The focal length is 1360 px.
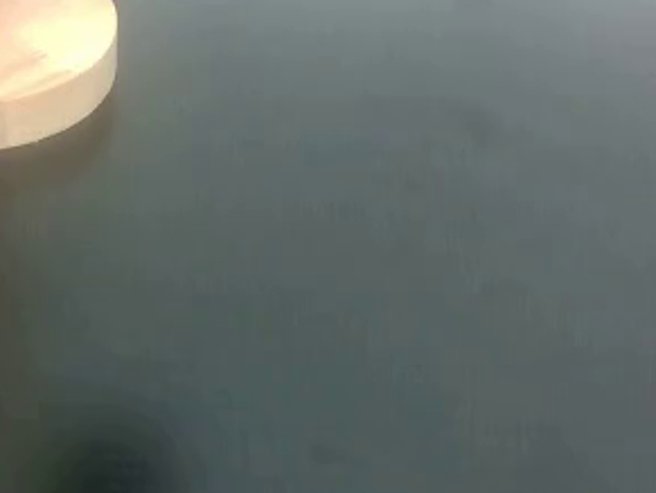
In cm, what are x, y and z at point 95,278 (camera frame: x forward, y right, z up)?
(37.2, -6.4, -0.8)

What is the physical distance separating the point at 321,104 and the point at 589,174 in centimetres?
9.0

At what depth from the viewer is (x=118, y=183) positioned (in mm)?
410

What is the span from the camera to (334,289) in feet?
1.245

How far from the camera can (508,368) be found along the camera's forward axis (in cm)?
35.9

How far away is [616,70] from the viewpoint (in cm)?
49.9

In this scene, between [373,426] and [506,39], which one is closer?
[373,426]

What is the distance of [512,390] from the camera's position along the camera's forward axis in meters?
0.352

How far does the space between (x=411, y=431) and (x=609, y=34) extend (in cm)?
23.6

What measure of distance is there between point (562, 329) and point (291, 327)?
7.3 centimetres

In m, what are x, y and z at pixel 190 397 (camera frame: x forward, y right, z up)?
(0.337, -0.034, -0.038)

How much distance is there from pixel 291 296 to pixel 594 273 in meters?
0.088

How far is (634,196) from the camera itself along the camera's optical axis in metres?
0.433

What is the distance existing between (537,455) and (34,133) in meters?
0.189

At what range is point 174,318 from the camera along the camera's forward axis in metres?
0.361

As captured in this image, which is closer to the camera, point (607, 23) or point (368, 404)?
point (368, 404)

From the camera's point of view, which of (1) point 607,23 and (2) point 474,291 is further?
(1) point 607,23

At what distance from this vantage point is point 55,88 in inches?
16.69

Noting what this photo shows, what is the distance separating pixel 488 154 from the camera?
17.50 inches

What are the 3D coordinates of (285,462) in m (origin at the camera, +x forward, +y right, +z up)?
(0.322, -0.010, -0.052)

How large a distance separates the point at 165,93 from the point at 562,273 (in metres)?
0.148
